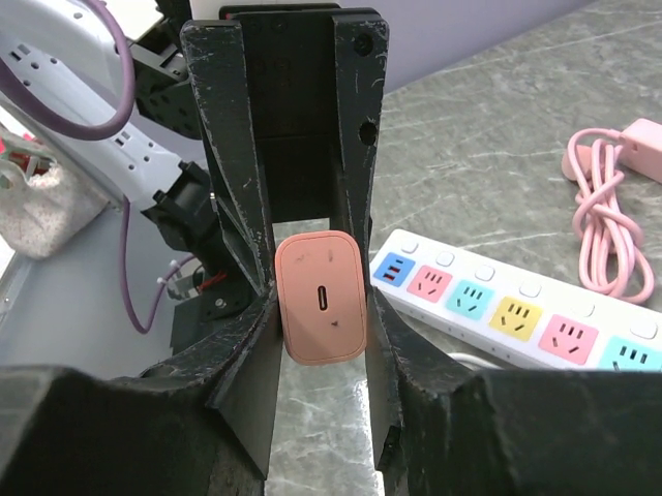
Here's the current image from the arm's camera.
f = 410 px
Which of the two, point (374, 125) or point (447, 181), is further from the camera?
Point (447, 181).
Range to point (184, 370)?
8 centimeters.
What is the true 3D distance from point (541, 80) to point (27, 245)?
91 centimeters.
